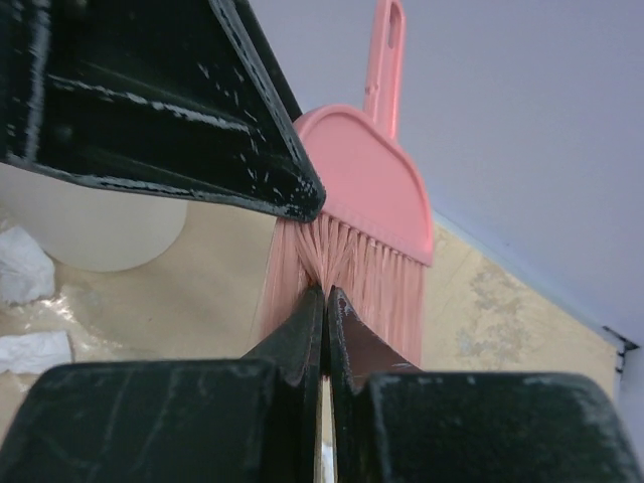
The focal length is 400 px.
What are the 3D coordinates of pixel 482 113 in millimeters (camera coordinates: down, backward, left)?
(-163, -477, -185)

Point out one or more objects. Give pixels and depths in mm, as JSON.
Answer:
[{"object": "pink brush", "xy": [372, 181], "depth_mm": 174}]

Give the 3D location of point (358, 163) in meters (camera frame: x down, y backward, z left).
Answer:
(-0.035, -0.167, -0.012)

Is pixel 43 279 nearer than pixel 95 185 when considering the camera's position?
No

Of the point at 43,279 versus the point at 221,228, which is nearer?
the point at 43,279

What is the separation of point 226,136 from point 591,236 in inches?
22.18

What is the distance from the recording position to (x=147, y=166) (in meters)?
0.11

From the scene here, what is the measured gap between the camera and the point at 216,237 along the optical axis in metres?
0.47

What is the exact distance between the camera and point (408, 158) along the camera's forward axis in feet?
0.65

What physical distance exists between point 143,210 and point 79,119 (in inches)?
10.18

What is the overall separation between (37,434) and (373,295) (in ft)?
0.48

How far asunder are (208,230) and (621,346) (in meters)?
0.65

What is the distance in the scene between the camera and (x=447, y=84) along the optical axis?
47.2 cm

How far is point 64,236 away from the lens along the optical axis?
1.111 feet

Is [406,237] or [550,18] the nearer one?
[406,237]

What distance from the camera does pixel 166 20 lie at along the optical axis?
0.301 ft

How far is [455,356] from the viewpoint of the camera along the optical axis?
0.50 m

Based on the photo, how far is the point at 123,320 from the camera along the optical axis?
0.40 m
